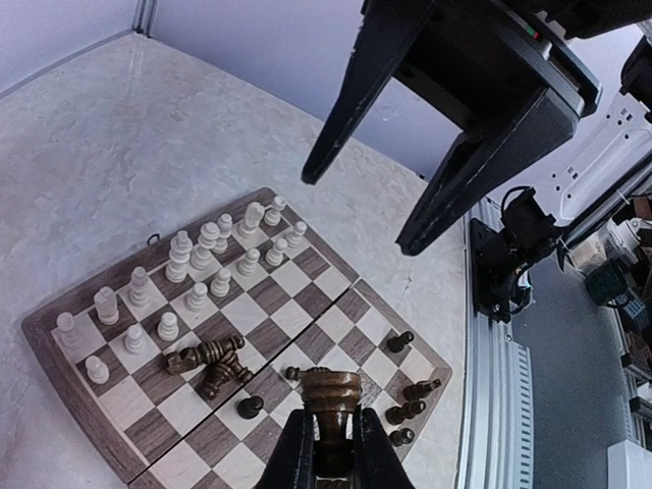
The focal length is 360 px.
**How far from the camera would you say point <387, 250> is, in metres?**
Somewhere near 0.459 metres.

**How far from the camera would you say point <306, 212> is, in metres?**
Somewhere near 0.436 metres.

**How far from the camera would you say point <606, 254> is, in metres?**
Somewhere near 0.683 metres.

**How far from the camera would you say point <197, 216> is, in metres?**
Somewhere near 0.361 metres.

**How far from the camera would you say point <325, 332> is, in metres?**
Somewhere near 0.315 metres.

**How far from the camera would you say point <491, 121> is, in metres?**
Somewhere near 0.121 metres.

